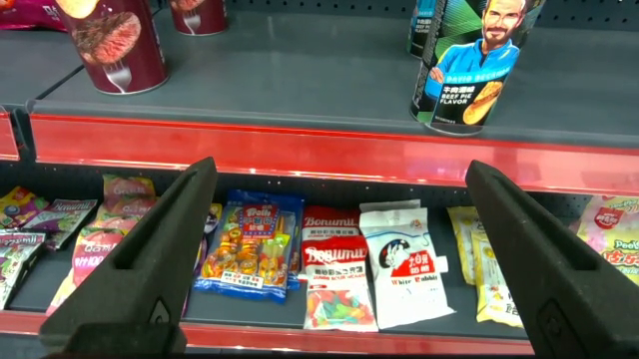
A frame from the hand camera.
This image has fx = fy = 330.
Depth estimate for pixel (319, 303), please.
Maybe 55.8 centimetres.
From where this photo was taken, how far away is pixel (513, 36)?
Approximately 20.8 centimetres.
I'm trying to figure out if pixel (564, 317) or pixel (315, 82) is closer to the camera. Which?
That would be pixel (564, 317).
Between pixel (513, 36) and pixel (319, 303), what's the distance?
It's about 47.7 centimetres.
